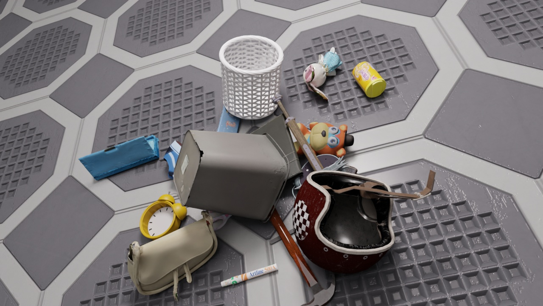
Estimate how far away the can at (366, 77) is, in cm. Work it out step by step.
Opposite edges: (357, 63), (380, 94)
Actual size ≈ 11.8 cm
Size in pixels = √((380 - 357)² + (94 - 63)²) = 39 px
Focal length ≈ 390 px
Depth = focal length · actual size / size in pixels = 390 · 11.8 / 39 = 118.0 cm
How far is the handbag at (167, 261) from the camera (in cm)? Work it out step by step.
Opposite edges: (130, 278), (217, 239)
Actual size ≈ 23.5 cm
Size in pixels = √((217 - 130)² + (278 - 239)²) = 95 px
Depth = focal length · actual size / size in pixels = 390 · 23.5 / 95 = 96.5 cm
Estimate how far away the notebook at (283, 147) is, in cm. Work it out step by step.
Opposite edges: (266, 122), (300, 173)
Actual size ≈ 17.6 cm
Size in pixels = √((300 - 266)² + (173 - 122)²) = 61 px
Depth = focal length · actual size / size in pixels = 390 · 17.6 / 61 = 112.5 cm
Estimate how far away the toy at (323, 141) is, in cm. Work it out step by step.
Opposite edges: (295, 142), (352, 145)
Actual size ≈ 16.1 cm
Size in pixels = √((352 - 295)² + (145 - 142)²) = 57 px
Depth = focal length · actual size / size in pixels = 390 · 16.1 / 57 = 110.2 cm
